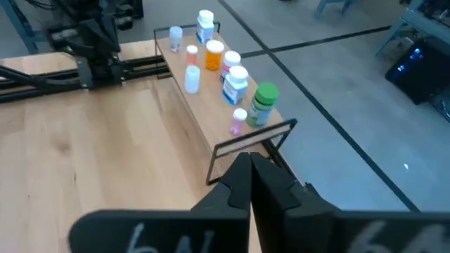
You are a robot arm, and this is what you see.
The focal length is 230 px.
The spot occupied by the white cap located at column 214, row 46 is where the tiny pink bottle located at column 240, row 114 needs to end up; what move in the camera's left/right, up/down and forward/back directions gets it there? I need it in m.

left by 0.06 m, up by 0.18 m, forward by 0.12 m

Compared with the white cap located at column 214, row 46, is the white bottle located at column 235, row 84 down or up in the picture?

down

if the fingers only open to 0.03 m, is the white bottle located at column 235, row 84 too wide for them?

yes

